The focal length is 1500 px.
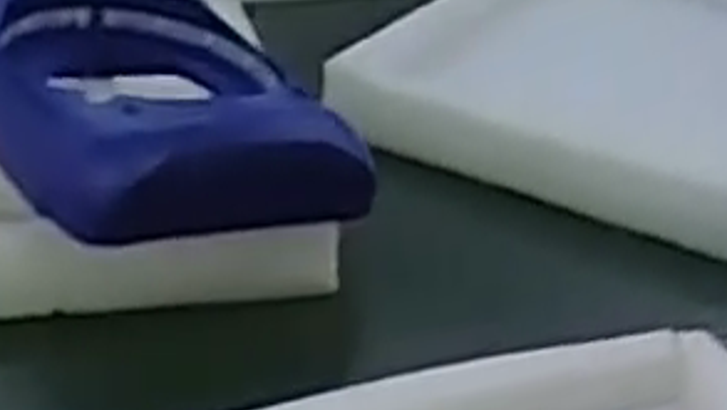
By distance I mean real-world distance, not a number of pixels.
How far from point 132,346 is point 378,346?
132 mm

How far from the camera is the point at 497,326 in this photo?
812mm

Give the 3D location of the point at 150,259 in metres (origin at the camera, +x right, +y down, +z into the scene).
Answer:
(-0.102, 0.026, 0.728)

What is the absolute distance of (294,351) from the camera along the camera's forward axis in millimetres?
792

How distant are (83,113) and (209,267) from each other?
0.095m

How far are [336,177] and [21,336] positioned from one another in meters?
0.173

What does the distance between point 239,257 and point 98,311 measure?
0.252 ft

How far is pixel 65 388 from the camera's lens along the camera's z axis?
0.748 metres

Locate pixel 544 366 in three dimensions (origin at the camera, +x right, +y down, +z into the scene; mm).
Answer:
(79, 70, 651)

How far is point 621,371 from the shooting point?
66.2 centimetres

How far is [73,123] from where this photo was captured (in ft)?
2.387

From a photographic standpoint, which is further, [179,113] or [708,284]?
[708,284]

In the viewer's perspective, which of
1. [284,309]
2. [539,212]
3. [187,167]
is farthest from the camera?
[539,212]

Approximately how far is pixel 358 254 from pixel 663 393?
0.636ft

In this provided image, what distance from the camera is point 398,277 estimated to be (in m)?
0.802

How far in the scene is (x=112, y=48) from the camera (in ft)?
2.922

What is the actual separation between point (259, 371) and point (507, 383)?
178 millimetres

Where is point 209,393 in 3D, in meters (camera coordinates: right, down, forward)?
(-0.079, 0.098, 0.779)

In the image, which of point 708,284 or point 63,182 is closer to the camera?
point 63,182

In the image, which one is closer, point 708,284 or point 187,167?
point 187,167

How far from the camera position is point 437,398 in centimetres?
62.8

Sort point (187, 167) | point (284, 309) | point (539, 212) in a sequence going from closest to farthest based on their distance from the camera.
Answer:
1. point (187, 167)
2. point (284, 309)
3. point (539, 212)

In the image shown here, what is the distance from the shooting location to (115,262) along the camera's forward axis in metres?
0.726
